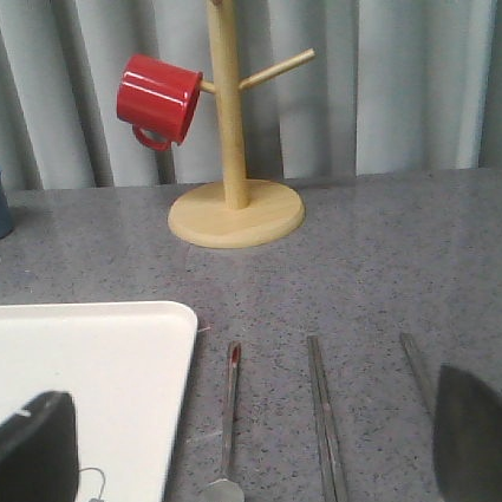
The slim shiny metal handle at (234, 349) is located 332 mm from the end effector's fingertips.
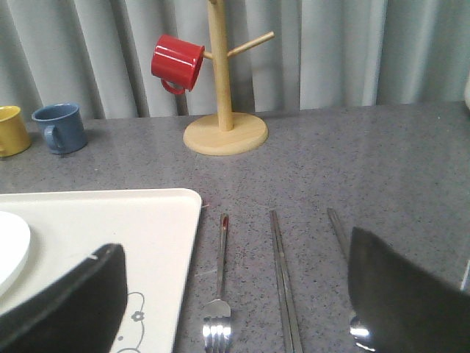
The plate at (15, 234) is located 408 mm from the end effector's fingertips.
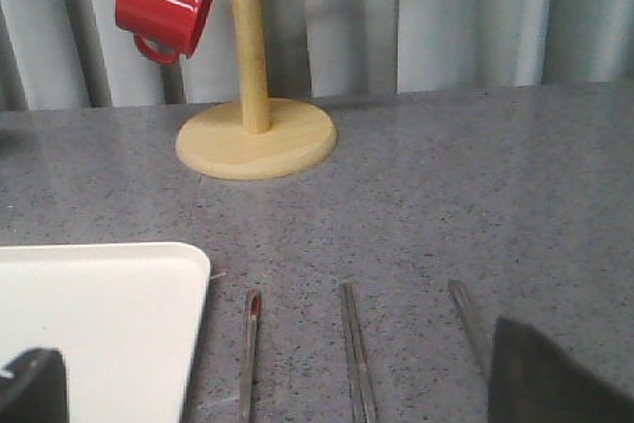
The slim shiny metal handle at (253, 298) is located 331 mm from the end effector's fingertips.
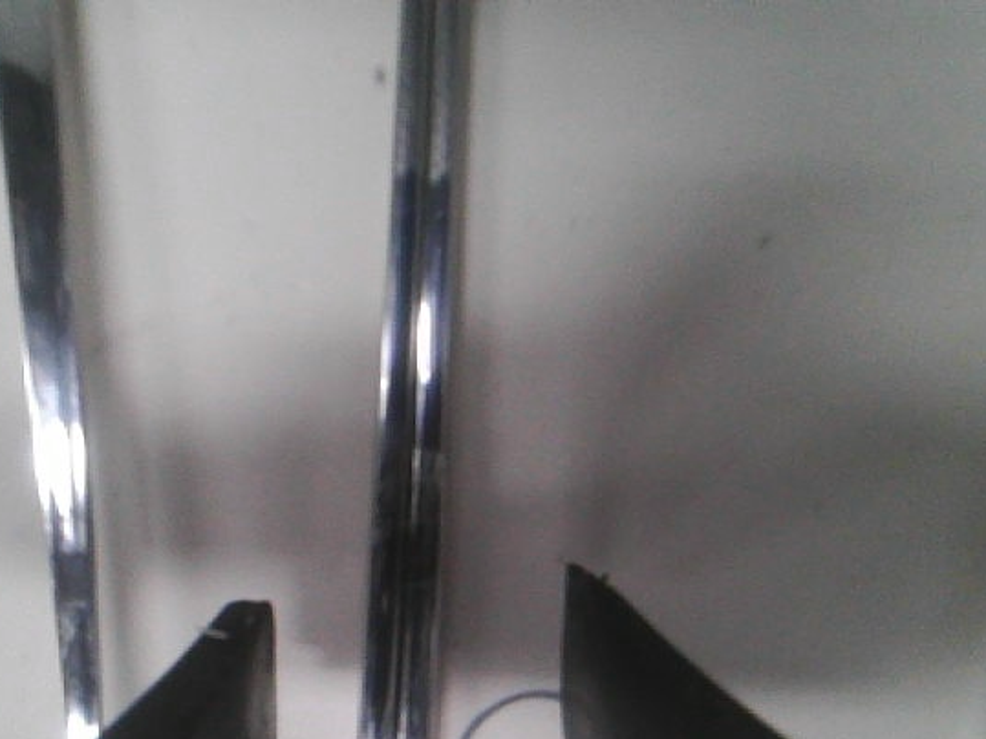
The slim shiny metal handle at (11, 64) is located 94 mm from the end effector's fingertips.
